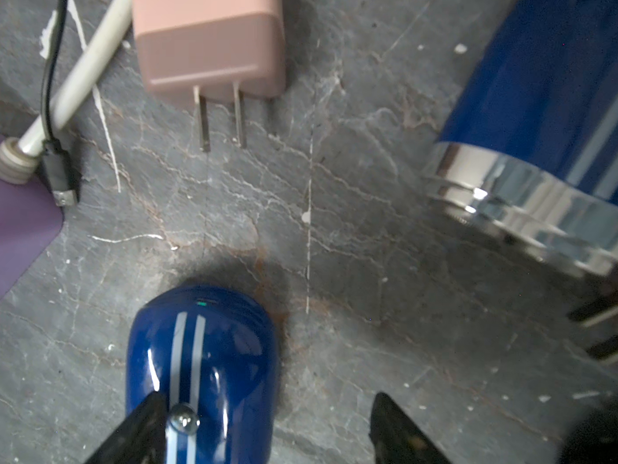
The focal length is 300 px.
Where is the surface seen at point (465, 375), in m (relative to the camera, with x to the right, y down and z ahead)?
(0.058, 0.051, 0.120)

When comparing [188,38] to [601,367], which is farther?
[601,367]

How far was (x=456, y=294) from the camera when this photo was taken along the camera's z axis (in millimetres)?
114

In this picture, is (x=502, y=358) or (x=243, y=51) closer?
(x=243, y=51)

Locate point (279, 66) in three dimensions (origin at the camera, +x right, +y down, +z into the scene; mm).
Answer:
(-9, -44, 84)

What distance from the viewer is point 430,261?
11.2cm

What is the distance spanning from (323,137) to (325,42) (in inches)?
1.10

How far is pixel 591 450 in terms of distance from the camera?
0.123 m

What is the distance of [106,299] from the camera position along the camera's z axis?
12.0 centimetres

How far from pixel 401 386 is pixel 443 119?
0.307 ft

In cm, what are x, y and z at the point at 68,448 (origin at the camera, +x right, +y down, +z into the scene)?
(-12.4, 10.4, 13.6)

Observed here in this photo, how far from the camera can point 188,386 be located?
8.9cm

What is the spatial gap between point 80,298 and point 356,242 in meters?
0.122

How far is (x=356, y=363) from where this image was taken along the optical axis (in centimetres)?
12.1

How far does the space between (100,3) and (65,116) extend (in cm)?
4.0

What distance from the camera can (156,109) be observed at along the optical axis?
0.105m

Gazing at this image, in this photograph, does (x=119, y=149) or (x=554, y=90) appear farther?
(x=119, y=149)

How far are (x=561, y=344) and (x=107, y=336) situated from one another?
180 mm

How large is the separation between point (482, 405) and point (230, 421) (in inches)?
3.79

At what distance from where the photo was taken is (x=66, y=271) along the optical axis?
0.118 meters

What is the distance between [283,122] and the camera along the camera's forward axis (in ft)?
0.343
